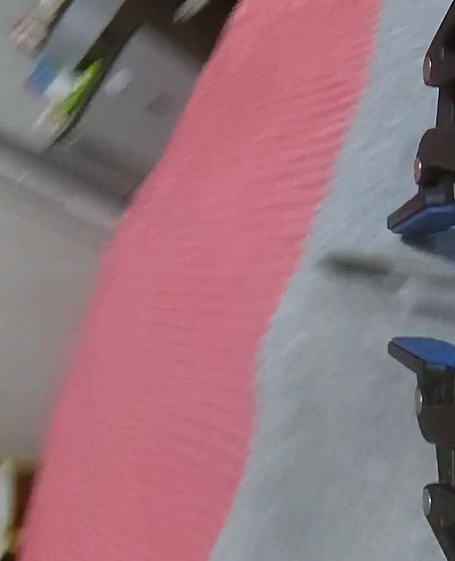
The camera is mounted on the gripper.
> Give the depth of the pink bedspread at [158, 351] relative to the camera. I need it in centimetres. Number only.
36.5
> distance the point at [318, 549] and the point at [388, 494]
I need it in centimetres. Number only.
3.7
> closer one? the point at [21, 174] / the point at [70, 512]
point at [70, 512]
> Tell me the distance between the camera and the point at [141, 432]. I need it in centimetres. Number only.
34.1
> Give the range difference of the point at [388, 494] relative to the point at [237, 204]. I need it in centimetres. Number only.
-20.4
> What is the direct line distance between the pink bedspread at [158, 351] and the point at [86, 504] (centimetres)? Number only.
16.4
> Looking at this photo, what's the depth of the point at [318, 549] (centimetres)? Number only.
15.8
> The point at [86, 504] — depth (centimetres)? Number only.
37.0
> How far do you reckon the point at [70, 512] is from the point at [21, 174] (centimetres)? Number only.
123.8
